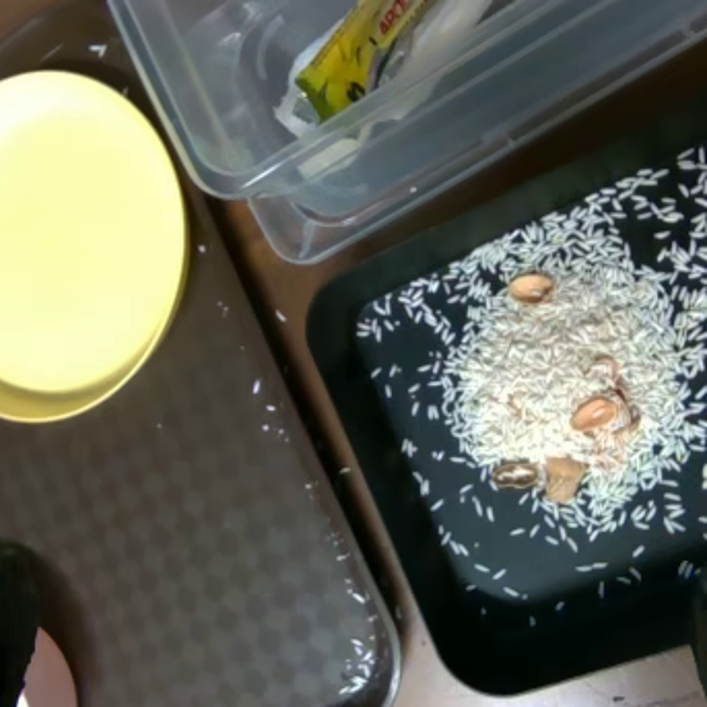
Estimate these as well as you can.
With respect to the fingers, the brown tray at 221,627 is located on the left.
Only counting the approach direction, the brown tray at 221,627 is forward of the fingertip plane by 18.4 cm.
